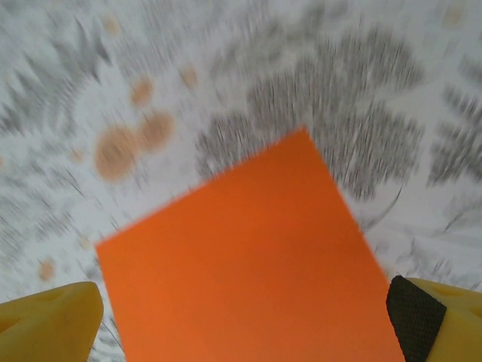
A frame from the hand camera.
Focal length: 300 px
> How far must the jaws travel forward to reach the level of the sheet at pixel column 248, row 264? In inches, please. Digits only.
3.2
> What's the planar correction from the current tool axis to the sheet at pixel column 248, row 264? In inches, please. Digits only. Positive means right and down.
(0.1, 2.3)
